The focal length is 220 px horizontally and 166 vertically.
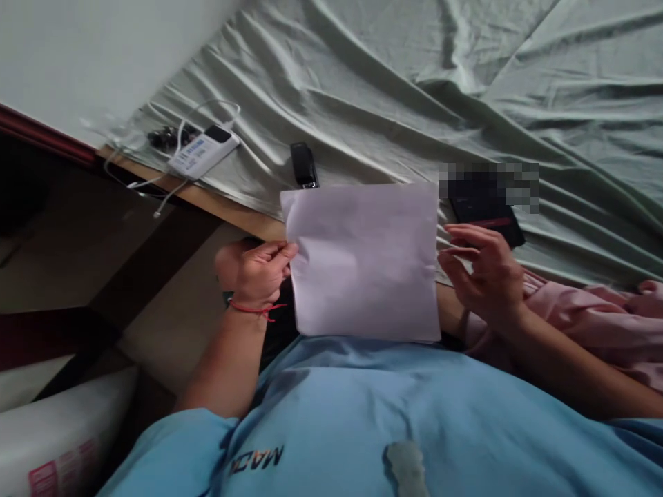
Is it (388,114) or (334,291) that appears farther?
(388,114)

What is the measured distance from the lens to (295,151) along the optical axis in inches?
14.95

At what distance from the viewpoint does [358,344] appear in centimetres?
30.2

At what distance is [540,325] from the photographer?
230 mm

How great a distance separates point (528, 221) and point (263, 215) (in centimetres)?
43.4

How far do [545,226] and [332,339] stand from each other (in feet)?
1.28

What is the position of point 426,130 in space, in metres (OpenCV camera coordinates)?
(0.169, -0.278, 0.391)

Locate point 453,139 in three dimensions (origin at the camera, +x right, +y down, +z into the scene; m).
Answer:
(0.210, -0.246, 0.376)

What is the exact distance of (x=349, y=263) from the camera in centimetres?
32.0

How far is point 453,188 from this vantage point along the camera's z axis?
1.167 feet

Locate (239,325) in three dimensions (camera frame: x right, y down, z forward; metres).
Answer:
(-0.118, 0.129, 0.273)

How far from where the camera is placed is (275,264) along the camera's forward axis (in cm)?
27.4

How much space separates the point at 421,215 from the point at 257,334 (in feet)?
1.02

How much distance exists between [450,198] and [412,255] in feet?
0.48

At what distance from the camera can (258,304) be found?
270mm

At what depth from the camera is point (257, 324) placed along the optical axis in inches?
11.33

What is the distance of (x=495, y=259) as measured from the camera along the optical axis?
0.22 metres

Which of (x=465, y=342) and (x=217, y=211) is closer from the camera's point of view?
(x=465, y=342)

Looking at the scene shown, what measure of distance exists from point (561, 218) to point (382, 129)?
0.35 meters

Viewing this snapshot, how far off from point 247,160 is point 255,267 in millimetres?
317
